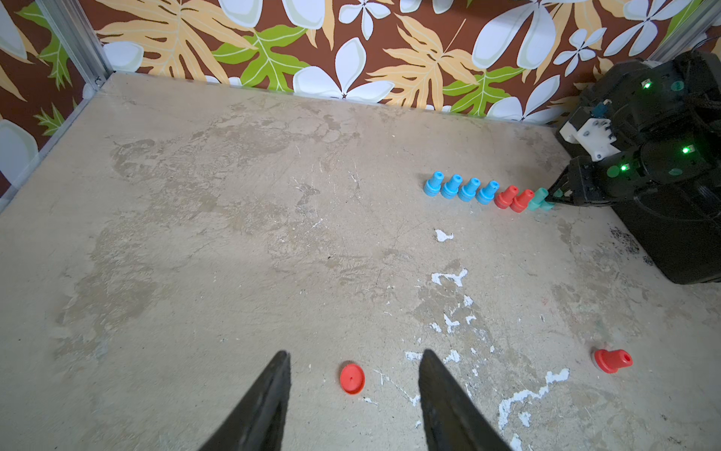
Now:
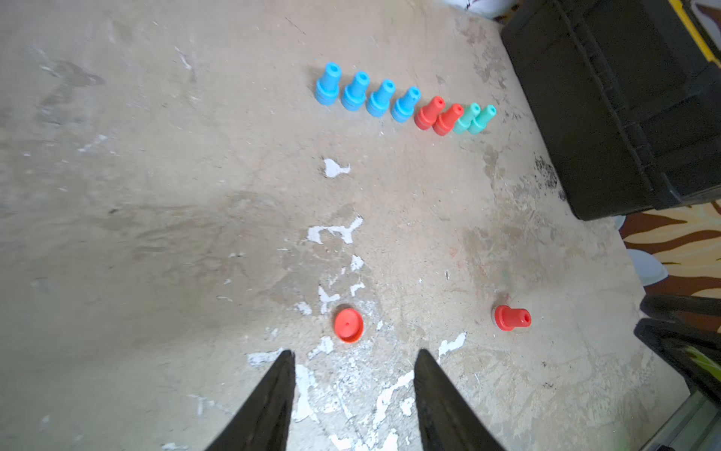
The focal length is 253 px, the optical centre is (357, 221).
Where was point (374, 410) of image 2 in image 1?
[498, 414]
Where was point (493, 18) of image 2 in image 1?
[546, 124]
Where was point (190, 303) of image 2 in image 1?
[370, 313]
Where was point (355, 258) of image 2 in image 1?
[466, 297]
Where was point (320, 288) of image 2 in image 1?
[445, 315]
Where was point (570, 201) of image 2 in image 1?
[659, 266]
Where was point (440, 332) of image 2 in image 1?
[544, 364]
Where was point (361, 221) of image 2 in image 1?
[466, 272]
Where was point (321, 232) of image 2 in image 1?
[440, 277]
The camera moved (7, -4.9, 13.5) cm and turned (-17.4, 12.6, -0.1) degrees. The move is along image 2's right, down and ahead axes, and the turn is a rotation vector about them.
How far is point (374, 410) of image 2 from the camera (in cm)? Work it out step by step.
Match in image 1: (498, 414)
Lens distortion: small, but non-square pixels can throw off triangulation
Depth by eye ≈ 21.7 cm
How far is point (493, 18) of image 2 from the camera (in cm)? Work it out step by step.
Match in image 1: (546, 124)
Lens distortion: small, but non-square pixels can throw off triangulation
Depth by eye ≈ 57.1 cm
